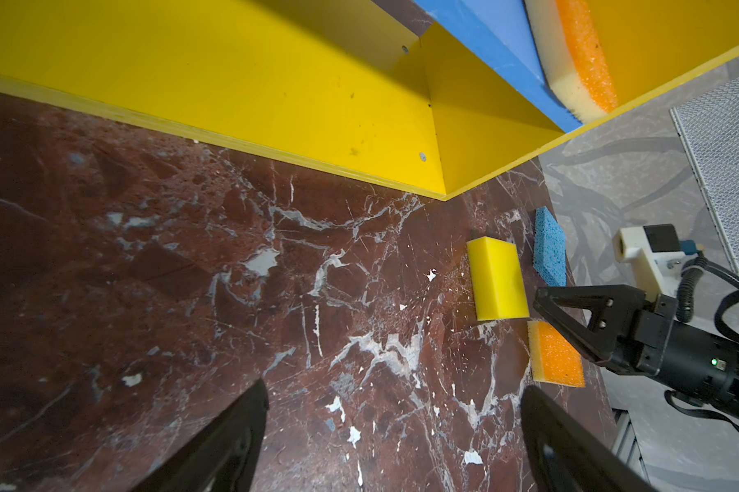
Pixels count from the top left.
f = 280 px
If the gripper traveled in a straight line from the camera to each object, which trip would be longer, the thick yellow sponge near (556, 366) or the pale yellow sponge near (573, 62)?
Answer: the thick yellow sponge
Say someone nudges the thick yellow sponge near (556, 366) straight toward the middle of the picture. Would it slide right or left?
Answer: left
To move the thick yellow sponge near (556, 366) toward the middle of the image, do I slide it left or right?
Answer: left
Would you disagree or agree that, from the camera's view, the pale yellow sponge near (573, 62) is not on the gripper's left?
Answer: agree
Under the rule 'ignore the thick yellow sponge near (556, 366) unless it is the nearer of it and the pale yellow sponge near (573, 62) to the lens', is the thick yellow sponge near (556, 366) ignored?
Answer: yes
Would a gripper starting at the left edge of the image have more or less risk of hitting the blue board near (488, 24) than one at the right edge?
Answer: less
